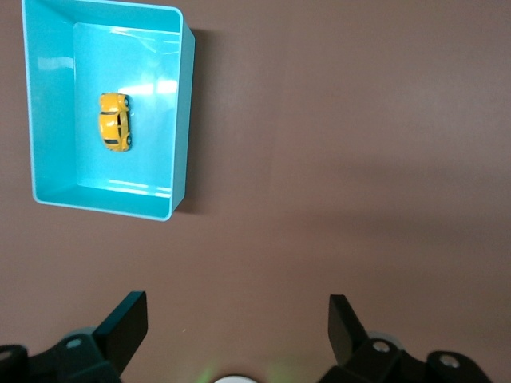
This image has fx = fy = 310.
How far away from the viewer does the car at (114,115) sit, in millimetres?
547 millimetres
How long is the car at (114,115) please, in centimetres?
10.5 centimetres
